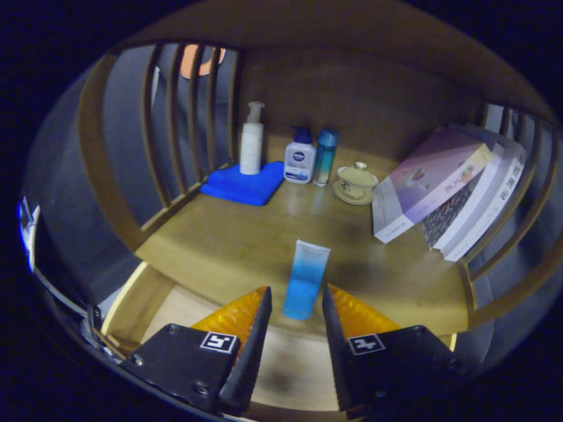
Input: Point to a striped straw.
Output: I can't tell, because I don't see any striped straw.
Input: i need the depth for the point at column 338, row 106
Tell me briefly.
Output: Maybe 11.6 inches.
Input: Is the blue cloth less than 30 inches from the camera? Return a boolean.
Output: true
